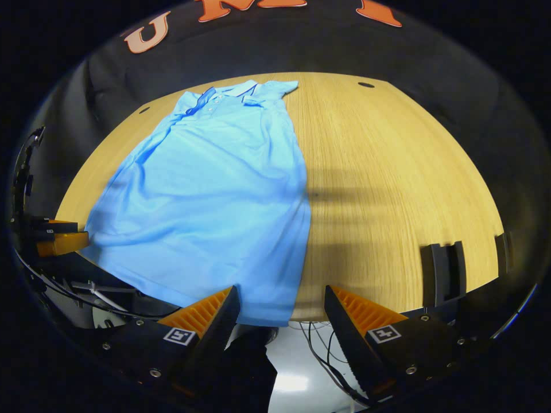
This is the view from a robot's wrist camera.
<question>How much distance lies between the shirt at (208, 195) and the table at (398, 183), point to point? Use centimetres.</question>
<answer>23.0 centimetres.</answer>
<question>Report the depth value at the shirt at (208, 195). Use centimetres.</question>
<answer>19.8 centimetres.</answer>
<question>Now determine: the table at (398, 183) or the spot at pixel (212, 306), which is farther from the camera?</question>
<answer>The table at (398, 183).</answer>
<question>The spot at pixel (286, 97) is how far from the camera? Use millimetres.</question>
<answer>345 millimetres.</answer>
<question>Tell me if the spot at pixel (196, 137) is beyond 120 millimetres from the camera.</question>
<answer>Yes.</answer>
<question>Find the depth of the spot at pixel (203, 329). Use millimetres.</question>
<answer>76 millimetres.</answer>
